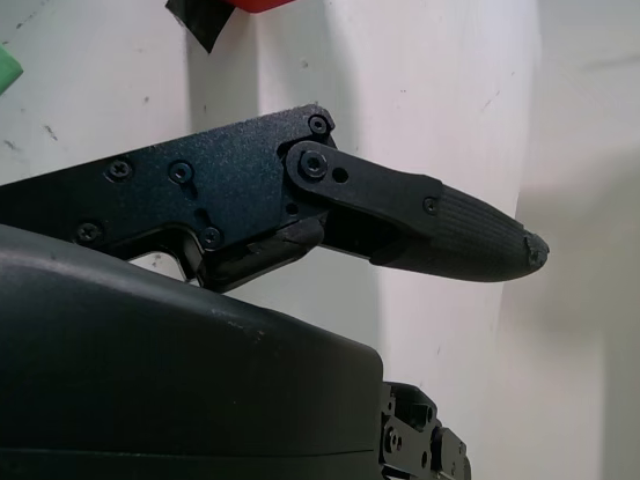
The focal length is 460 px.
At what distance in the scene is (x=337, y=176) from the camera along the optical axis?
0.089 meters

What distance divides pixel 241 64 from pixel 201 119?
0.145 feet

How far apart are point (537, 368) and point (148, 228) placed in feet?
2.593

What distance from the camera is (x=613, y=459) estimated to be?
2.105 ft

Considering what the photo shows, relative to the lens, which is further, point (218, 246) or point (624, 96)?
point (624, 96)

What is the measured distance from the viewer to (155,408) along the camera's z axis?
59mm

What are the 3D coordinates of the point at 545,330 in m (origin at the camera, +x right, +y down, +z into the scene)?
(0.382, 0.153, 0.746)

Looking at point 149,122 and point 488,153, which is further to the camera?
point 488,153

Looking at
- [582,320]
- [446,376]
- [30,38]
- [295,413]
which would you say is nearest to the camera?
[295,413]

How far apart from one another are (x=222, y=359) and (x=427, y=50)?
436mm

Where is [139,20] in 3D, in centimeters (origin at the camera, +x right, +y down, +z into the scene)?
(-8.1, -9.9, 20.7)

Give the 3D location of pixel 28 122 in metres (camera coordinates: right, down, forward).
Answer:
(-0.108, -0.044, 0.173)

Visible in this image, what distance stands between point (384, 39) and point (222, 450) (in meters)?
0.370

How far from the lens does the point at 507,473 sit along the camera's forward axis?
2.285 feet

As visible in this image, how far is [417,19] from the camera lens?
0.414 m

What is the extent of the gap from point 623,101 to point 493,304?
52.7 cm

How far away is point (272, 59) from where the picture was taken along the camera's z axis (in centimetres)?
27.4

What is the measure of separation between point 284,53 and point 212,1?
0.185 ft

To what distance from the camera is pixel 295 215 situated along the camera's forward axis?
86mm

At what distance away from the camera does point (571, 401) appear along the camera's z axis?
2.270 feet

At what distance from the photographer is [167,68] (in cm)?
21.9

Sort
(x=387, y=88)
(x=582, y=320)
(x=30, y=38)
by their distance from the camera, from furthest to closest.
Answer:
(x=582, y=320) → (x=387, y=88) → (x=30, y=38)
